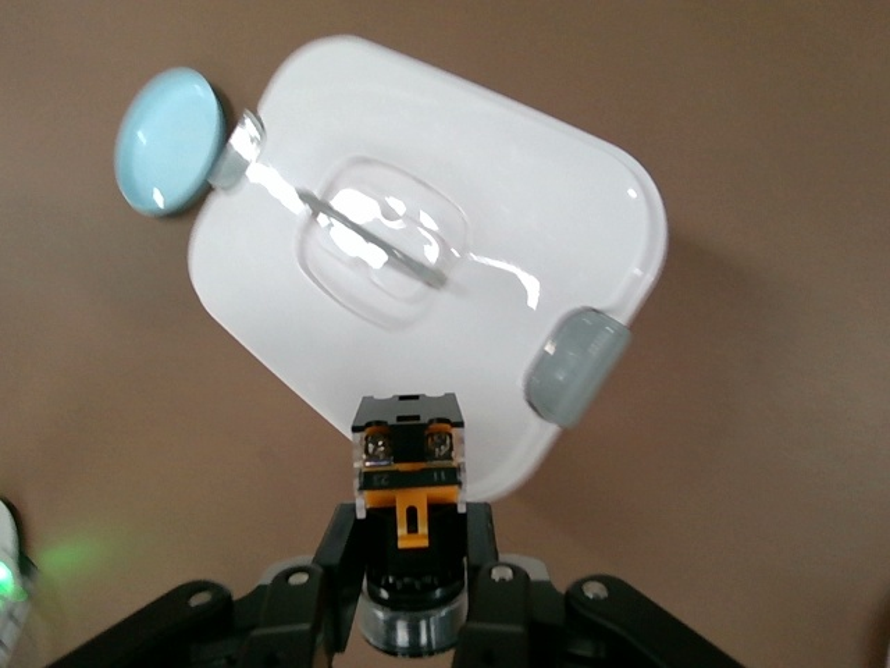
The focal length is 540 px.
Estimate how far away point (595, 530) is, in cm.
42.3
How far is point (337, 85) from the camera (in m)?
0.389
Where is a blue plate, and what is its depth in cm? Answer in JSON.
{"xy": [168, 146], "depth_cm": 67.5}
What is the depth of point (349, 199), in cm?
37.6
